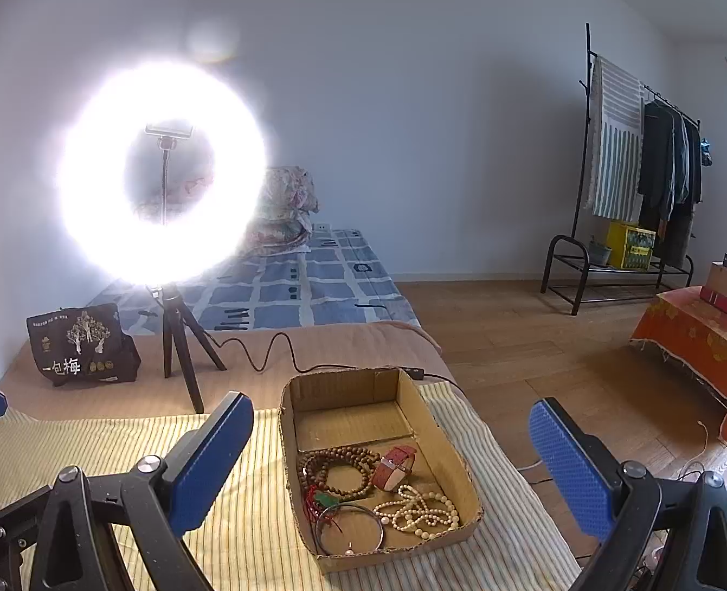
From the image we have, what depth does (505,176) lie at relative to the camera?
5.677 ft

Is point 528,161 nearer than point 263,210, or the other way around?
point 263,210

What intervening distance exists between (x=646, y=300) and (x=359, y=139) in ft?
7.190

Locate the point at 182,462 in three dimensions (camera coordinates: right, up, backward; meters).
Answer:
(-0.049, -0.044, -0.071)

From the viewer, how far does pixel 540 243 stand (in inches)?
75.95

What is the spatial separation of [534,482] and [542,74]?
2099mm

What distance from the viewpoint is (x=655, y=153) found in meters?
1.272

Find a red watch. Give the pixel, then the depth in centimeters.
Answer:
(395, 466), 31.1 centimeters

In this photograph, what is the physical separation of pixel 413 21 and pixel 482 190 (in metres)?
1.052

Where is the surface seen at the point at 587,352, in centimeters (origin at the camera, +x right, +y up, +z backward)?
(96.2, -24.6, -119.0)

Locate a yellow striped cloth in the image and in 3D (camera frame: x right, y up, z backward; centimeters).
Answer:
(256,561), at (-11.4, -26.4, -24.3)

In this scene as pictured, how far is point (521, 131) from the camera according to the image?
64.02 inches

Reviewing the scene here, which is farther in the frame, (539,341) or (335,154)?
(335,154)

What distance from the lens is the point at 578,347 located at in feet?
4.048

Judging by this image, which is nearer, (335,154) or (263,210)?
(263,210)

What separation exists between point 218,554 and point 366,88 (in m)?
1.791

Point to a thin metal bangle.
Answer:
(349, 528)

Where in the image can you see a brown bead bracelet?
[340,469]

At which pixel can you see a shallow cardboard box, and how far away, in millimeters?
(443, 455), 344 millimeters

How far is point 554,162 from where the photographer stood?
1.719 m

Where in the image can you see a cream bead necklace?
[421, 512]

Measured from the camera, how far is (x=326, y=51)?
134.6 cm

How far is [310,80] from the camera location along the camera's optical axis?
139.9 cm
